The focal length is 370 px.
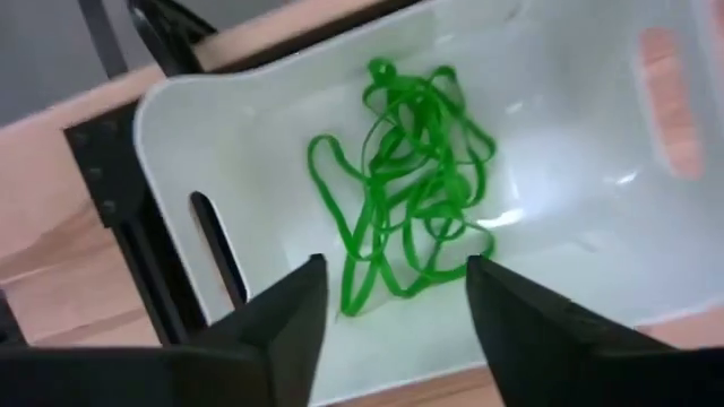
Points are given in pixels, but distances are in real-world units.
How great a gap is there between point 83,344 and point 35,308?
4.2 cm

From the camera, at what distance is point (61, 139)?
0.758 feet

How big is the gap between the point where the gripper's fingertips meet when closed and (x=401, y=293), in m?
0.108

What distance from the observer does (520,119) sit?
0.196m

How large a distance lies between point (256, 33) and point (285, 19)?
0.018 metres

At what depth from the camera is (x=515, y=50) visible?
191 millimetres

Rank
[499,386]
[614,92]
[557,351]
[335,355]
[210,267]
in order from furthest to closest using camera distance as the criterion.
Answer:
[335,355]
[614,92]
[210,267]
[499,386]
[557,351]

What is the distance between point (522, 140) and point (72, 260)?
0.294 metres

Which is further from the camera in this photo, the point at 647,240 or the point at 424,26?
the point at 647,240

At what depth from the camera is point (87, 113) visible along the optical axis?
22.6cm

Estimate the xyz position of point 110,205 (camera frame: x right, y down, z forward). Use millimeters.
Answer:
(-146, -1, 208)

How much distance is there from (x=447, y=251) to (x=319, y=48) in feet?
0.418

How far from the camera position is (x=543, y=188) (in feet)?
0.656

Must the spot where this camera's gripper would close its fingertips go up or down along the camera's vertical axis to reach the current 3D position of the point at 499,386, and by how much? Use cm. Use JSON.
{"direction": "down", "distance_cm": 2.3}

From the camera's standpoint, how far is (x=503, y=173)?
0.660 feet

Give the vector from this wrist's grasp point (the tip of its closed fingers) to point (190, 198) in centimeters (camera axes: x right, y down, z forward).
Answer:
(-8.5, -2.3, 4.8)

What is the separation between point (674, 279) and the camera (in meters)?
0.201

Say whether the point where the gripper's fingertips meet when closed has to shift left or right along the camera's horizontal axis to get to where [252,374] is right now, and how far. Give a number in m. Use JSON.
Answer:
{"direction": "left", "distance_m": 0.026}

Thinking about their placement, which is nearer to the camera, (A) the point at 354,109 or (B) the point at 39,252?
(A) the point at 354,109

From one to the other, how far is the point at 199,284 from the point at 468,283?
10.5 centimetres

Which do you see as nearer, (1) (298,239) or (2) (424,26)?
(2) (424,26)

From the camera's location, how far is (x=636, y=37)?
18.5 cm

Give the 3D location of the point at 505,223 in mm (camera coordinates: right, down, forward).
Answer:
(79, 9, 205)

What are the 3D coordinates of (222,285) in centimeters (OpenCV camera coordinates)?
(-6.0, 3.3, 15.4)

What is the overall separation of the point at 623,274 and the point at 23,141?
37.7 cm

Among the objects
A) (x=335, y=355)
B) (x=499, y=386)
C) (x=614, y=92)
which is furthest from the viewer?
(x=335, y=355)

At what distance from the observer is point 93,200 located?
0.209 metres
